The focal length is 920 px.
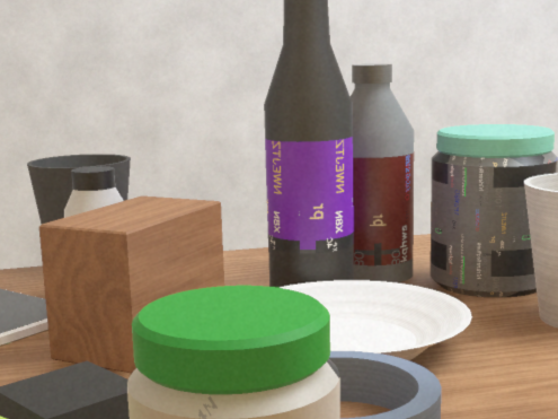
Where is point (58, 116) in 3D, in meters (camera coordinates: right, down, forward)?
(-0.235, -0.098, 0.987)

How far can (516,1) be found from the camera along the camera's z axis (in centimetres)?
108.6

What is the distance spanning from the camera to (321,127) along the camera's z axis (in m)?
0.60

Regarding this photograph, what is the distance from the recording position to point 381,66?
670 millimetres

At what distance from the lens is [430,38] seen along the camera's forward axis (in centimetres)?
106.9

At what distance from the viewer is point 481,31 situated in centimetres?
108.3

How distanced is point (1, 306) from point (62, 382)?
0.860ft

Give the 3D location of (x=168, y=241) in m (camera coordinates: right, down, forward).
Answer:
(-0.064, 0.018, 0.536)

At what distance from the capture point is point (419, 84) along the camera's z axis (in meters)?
1.08

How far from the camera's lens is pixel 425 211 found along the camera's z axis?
1107mm

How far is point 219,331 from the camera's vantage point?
243mm

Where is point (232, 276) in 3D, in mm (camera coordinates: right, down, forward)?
(-36, 52, 721)

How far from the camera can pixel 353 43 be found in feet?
3.44
